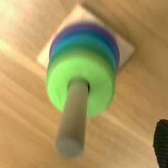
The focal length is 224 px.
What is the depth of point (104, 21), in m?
0.269
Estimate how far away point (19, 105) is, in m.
0.309
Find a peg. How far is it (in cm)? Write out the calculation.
Pixel: (74, 116)
Endpoints: (61, 117), (86, 119)
Apparent span = √((86 − 61)² + (119 − 117)²) = 25 px
Actual span ≈ 1.4 cm
Depth = focal length × actual span ÷ apparent span = 224 × 1.4 ÷ 25 = 12.5 cm
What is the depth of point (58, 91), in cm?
17.0
